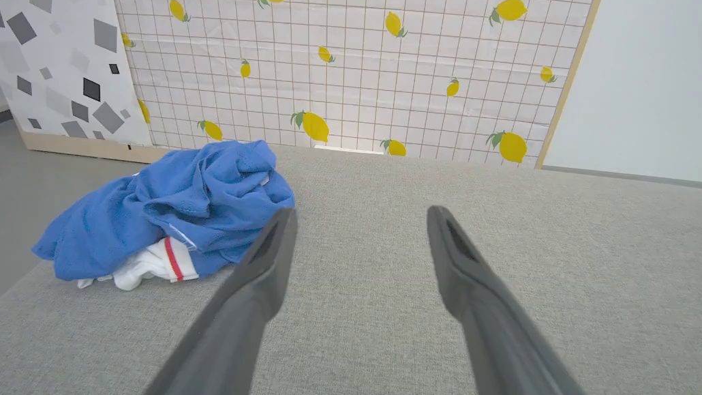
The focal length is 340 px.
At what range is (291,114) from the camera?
0.995 m

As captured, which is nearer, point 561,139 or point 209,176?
point 209,176

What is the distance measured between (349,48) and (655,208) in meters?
0.737

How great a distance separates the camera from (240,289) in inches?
3.03

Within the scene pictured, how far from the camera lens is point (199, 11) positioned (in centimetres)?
86.6

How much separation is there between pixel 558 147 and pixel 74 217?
1.271 metres

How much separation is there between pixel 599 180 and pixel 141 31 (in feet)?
3.728

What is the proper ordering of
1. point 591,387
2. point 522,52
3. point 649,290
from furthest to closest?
point 522,52, point 649,290, point 591,387

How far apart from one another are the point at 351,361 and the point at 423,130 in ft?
2.745

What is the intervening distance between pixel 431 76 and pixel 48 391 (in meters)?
0.921

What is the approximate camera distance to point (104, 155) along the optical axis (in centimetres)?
115.5

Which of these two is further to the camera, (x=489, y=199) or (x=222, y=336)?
(x=489, y=199)

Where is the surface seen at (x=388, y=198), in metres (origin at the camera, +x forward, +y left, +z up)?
(0.377, -0.042, -0.001)

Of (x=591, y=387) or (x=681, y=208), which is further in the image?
(x=681, y=208)

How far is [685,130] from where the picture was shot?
3.366ft

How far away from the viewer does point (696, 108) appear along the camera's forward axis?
98.6 cm

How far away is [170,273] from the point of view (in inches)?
9.97

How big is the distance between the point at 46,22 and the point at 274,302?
132.6 centimetres

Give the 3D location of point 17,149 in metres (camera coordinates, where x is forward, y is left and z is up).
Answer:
(1.205, 1.284, 0.183)

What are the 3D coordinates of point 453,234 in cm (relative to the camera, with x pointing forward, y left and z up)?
(9.2, -2.8, -1.0)

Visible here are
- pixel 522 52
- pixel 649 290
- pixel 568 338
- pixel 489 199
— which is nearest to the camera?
pixel 568 338

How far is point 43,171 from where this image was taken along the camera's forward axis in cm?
108.5

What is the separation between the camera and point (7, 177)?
104.6 cm
